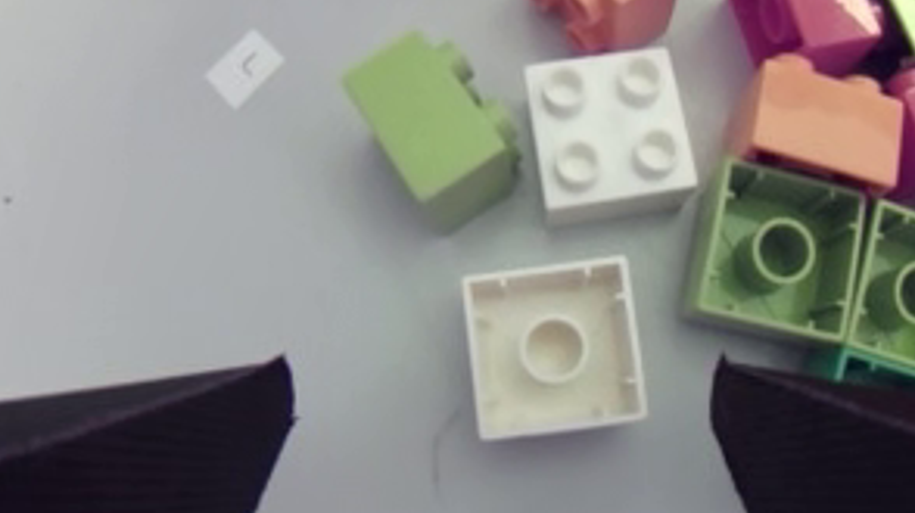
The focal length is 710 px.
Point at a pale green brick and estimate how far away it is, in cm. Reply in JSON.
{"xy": [431, 125], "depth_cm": 13.2}
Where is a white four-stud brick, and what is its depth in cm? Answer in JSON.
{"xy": [611, 132], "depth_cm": 14.2}
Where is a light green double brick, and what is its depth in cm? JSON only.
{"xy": [841, 265], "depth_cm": 13.0}
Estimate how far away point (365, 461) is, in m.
0.15
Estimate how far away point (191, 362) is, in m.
0.16
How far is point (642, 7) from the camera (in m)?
0.14
